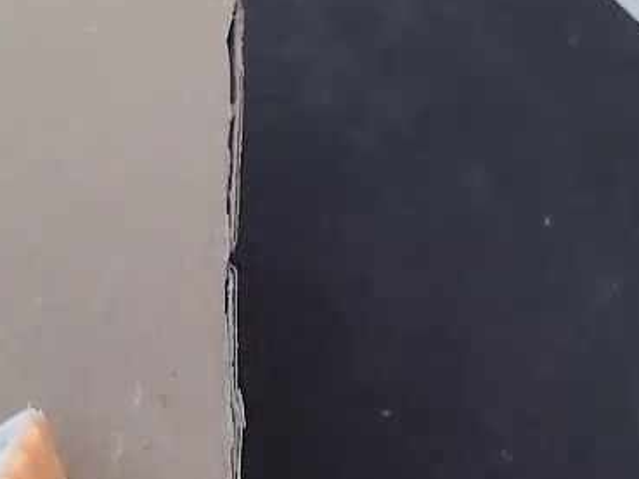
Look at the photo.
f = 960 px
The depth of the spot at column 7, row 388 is 5.8 in.
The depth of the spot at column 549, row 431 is 11.3 in.
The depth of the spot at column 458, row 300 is 11.9 in.
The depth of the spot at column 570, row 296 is 13.1 in.
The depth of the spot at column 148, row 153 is 7.0 in.
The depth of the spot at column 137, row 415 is 6.2 in.
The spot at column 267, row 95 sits 12.4 in from the camera.
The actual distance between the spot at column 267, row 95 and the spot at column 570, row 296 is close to 5.1 in.
